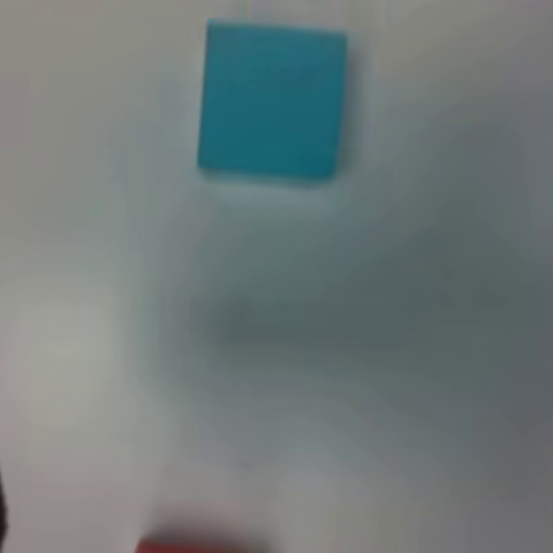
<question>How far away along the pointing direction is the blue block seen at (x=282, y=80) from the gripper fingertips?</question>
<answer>around 11.5 centimeters</answer>
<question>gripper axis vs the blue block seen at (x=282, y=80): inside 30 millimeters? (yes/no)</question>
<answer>no</answer>
